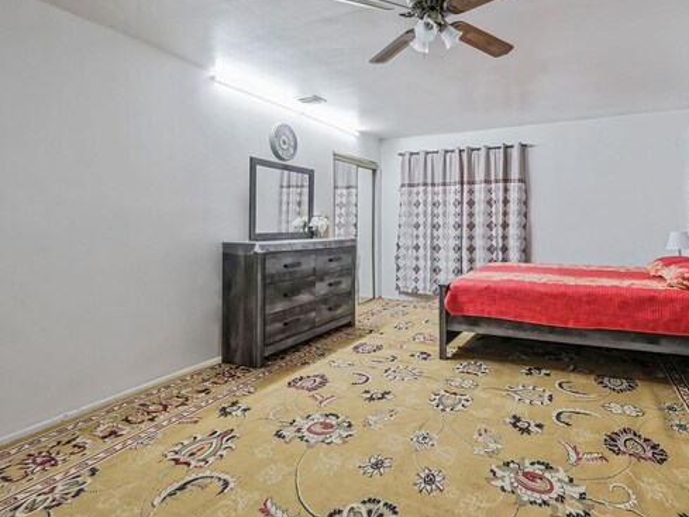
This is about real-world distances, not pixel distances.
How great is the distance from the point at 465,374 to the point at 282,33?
279cm

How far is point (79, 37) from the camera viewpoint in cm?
279

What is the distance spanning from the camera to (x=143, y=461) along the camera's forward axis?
217 centimetres

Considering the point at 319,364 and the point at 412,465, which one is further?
the point at 319,364

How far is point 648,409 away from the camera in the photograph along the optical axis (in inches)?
97.1

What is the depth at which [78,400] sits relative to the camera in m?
2.82

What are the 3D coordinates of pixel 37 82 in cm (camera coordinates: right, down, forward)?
(-174, -101, 261)

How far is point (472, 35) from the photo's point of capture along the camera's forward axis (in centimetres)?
239

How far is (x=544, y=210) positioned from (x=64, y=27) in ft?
17.1

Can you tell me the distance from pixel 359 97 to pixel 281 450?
11.6 feet

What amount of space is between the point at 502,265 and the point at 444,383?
1879 millimetres

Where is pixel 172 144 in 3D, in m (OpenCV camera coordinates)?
(-1.30, -0.87, 3.39)

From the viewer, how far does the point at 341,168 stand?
5.94m

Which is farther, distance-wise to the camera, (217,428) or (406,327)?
(406,327)

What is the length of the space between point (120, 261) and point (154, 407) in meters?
1.00

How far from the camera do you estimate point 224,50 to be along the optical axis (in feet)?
10.7

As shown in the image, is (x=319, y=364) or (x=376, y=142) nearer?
(x=319, y=364)

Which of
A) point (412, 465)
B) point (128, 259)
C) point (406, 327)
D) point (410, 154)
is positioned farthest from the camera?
point (410, 154)

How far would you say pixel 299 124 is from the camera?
15.8ft

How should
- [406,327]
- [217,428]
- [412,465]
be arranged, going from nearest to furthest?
1. [412,465]
2. [217,428]
3. [406,327]

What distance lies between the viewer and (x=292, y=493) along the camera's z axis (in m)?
1.84

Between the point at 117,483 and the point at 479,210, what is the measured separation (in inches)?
200

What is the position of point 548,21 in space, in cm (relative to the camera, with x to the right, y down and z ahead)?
(134, -155, 267)
